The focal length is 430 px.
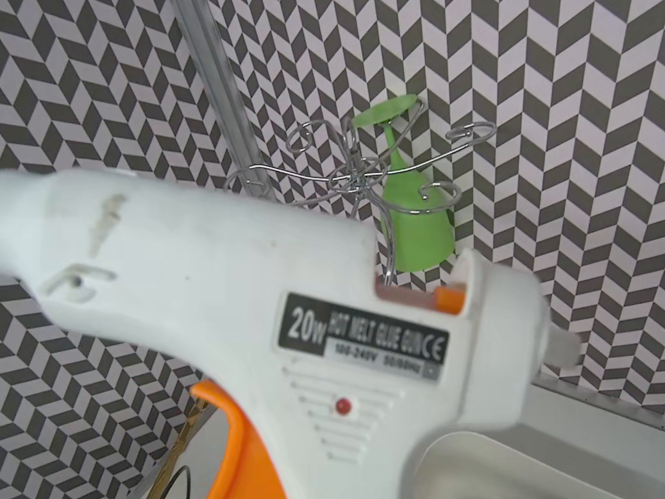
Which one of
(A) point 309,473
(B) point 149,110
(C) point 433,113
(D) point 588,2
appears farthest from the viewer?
(B) point 149,110

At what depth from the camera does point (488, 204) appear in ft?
1.65

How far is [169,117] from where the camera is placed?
592 mm

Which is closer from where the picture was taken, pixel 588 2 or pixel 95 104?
pixel 588 2

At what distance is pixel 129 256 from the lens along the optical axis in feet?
0.24

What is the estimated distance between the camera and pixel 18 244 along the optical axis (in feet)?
0.25

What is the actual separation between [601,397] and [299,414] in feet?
1.97

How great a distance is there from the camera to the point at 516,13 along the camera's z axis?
39.6 centimetres

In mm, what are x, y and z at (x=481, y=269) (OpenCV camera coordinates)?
(28, 4, 84)

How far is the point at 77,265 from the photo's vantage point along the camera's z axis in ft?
0.24

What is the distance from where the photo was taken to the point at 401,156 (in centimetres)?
50.6

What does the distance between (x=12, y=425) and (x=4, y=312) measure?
0.14 m

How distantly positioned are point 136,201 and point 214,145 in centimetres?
61.4

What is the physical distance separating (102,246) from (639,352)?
577mm

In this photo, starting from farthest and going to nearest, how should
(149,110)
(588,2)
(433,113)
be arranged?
(149,110) > (433,113) > (588,2)

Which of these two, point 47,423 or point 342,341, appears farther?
point 47,423

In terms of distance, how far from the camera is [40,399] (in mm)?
520

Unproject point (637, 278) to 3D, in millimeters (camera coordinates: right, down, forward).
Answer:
(310, 30, 452)

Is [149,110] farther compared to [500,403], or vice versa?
[149,110]

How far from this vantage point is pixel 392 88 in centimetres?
49.1

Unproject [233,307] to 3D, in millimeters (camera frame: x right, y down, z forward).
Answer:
(-17, 10, 73)

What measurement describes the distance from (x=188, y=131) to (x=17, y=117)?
20.9cm

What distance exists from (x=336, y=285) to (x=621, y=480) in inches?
22.02
